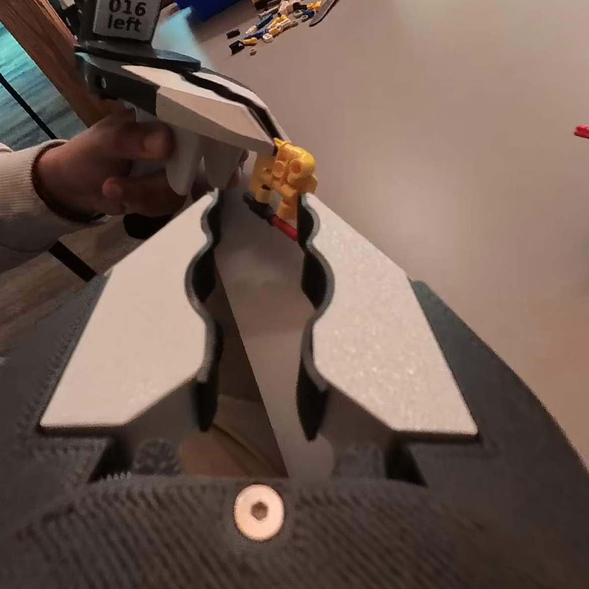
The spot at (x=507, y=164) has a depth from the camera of 0.198m.
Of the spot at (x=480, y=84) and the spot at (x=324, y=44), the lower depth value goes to the spot at (x=480, y=84).
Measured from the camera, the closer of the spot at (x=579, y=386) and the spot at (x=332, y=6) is the spot at (x=579, y=386).
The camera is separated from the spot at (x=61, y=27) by 1.498m.
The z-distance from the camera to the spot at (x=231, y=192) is 0.264m.
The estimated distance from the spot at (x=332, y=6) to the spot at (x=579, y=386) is 0.398m.
